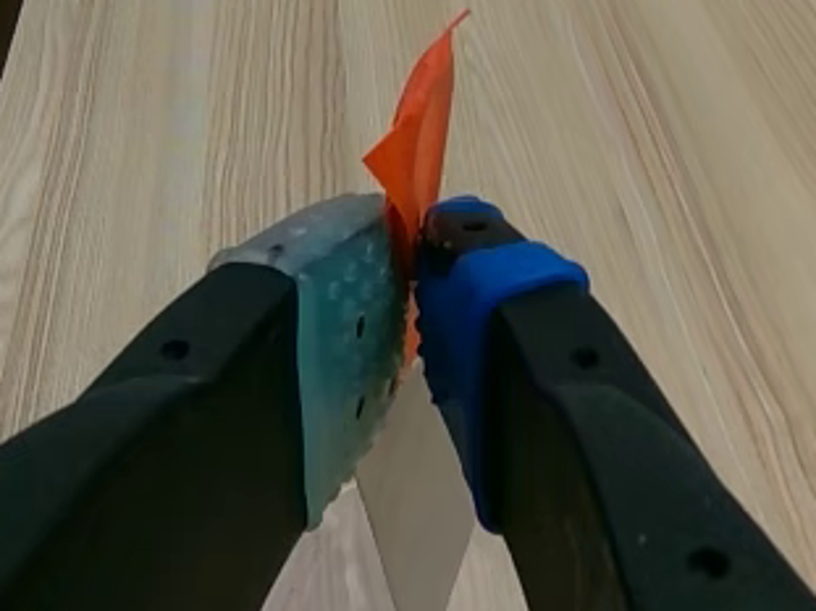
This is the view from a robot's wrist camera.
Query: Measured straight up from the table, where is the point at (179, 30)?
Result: It's 0.0 cm up.
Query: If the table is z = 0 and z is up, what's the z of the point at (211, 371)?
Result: It's 31.4 cm up.
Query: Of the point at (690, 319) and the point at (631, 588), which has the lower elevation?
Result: It's the point at (690, 319).
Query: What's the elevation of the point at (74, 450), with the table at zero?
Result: It's 31.9 cm up.
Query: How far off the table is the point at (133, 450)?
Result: Its height is 31.8 cm.
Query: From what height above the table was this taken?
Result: The camera is at 38.4 cm.
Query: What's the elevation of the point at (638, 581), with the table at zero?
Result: It's 32.2 cm up.
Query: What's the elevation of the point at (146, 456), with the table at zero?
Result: It's 31.7 cm up.
